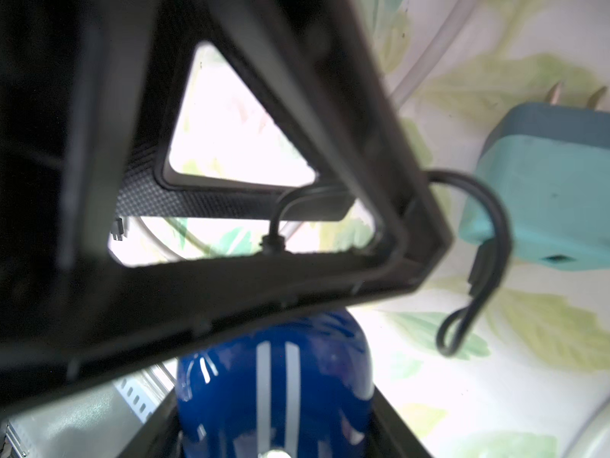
Prompt: depth check: the point at (447, 421) vs the point at (301, 442), which is farther
Response: the point at (447, 421)

Prompt: I need to know: is the point at (198, 125) over 36 centimetres from the camera?
Response: no

Prompt: Which sits closer to the camera, the point at (443, 414) or the point at (534, 131), in this frame?
Response: the point at (534, 131)

Prompt: How far away does the point at (387, 423) sit from the point where this was shot? Don't use digits.
Response: seven centimetres

Prompt: Estimate how far from the lens the point at (177, 245) is. Don't use digits.
Response: nineteen centimetres

